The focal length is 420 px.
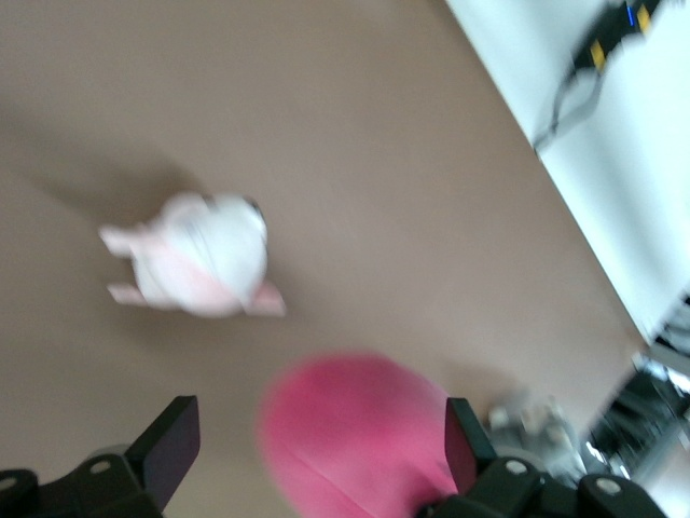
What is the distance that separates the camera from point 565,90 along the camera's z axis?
0.690 meters

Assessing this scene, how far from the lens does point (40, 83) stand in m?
0.388

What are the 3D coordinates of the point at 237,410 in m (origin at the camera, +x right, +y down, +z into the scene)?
(-0.160, 0.212, 0.601)

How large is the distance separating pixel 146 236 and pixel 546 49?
641mm

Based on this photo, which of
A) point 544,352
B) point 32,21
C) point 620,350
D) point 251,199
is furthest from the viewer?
point 620,350

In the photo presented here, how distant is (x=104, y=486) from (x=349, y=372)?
16.8cm

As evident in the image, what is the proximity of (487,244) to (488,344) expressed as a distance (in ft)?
0.704

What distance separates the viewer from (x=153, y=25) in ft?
1.354

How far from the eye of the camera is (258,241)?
38.3 cm

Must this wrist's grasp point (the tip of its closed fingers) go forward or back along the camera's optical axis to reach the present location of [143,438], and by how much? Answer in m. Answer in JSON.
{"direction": "back", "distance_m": 0.043}

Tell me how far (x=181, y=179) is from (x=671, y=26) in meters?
0.891

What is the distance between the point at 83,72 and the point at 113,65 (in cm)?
2.8

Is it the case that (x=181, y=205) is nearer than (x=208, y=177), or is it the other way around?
(x=181, y=205)

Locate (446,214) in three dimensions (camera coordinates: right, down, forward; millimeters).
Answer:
(156, -78, 663)

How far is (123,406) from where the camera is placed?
1.711 ft

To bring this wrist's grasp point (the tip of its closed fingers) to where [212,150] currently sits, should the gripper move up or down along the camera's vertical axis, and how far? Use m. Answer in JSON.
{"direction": "up", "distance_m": 0.191}

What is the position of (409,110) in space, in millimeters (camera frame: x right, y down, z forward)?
(84, -210, 573)

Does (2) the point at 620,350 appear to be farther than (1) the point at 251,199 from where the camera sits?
Yes

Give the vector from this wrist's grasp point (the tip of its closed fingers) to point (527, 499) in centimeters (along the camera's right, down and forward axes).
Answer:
(5.1, -0.8, -7.0)

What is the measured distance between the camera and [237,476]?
2.091 ft

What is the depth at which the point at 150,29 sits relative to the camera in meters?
0.412

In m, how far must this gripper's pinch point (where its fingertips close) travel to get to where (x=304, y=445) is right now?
0.072

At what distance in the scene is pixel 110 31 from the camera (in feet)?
1.309

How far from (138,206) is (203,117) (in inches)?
4.81

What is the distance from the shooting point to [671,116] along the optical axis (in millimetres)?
845

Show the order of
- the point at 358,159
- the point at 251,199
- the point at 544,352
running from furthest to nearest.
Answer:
the point at 544,352 → the point at 358,159 → the point at 251,199

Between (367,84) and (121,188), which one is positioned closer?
(121,188)
